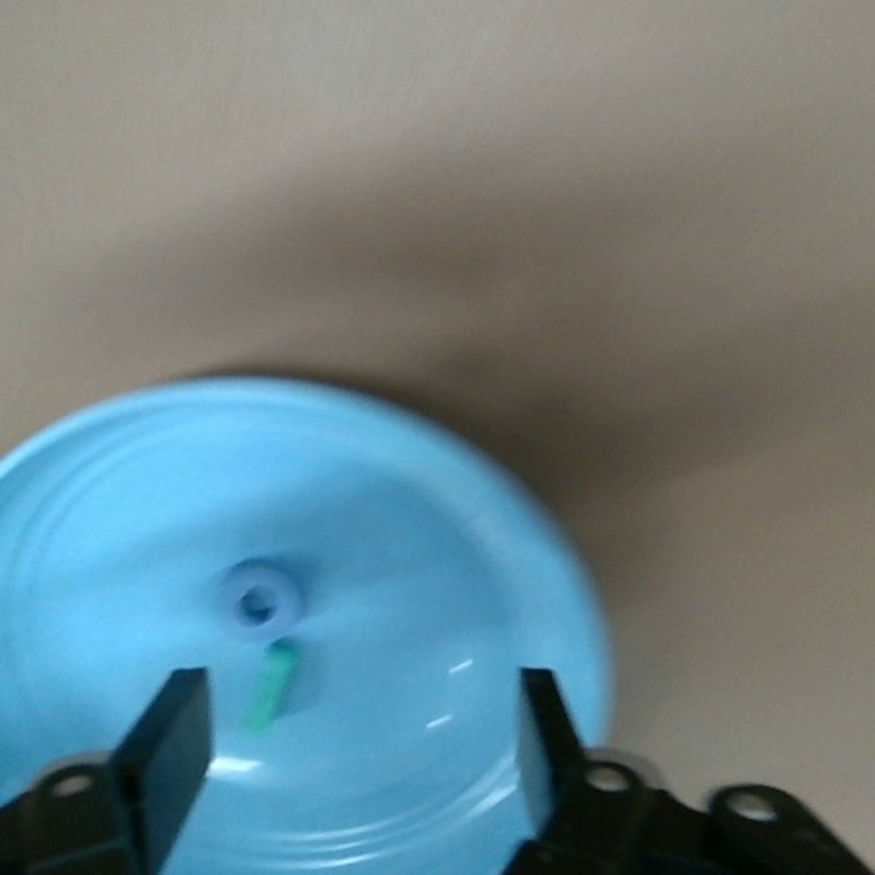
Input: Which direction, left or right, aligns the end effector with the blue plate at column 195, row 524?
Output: Left.
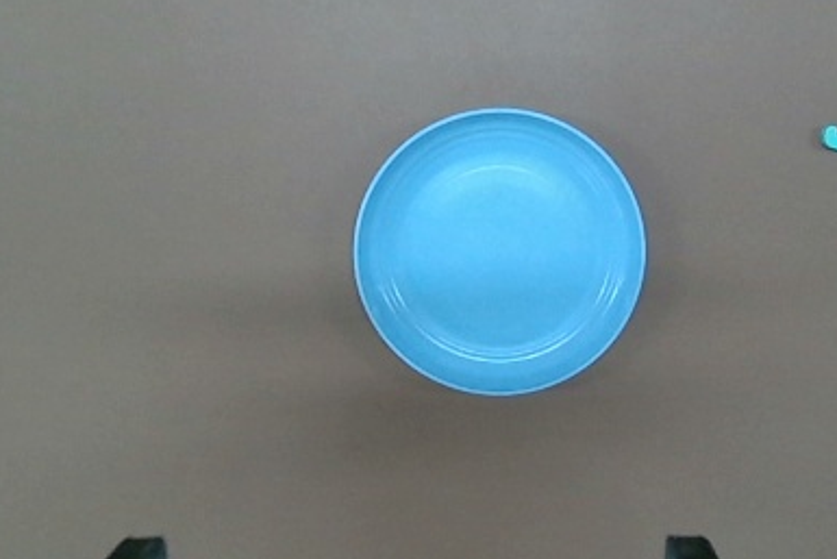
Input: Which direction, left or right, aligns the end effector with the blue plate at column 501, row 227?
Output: Right.
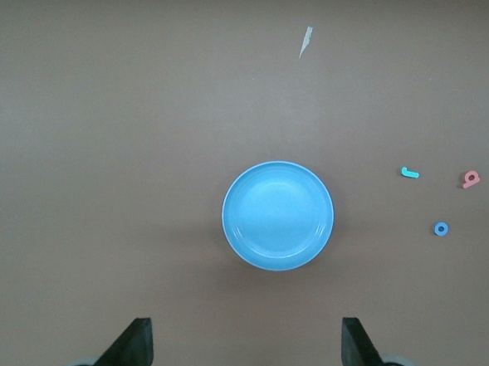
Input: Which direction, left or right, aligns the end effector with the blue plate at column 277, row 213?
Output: Right.
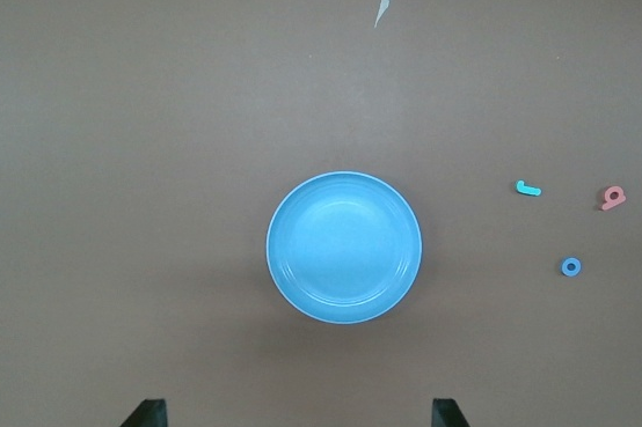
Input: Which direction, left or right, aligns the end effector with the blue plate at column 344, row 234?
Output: Right.
